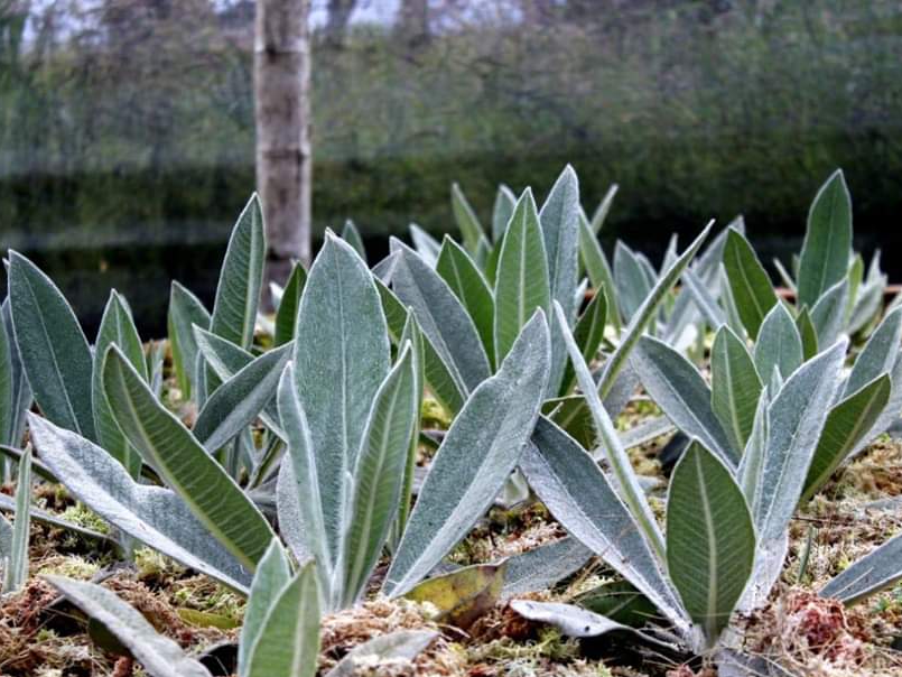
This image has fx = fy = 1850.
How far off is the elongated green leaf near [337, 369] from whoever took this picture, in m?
1.125 m
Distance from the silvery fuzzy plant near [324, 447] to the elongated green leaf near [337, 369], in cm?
4.9 cm
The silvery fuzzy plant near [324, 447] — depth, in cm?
111.4 cm
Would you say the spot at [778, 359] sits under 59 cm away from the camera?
No
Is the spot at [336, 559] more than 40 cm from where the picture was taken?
Yes
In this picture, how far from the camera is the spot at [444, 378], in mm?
1378 mm
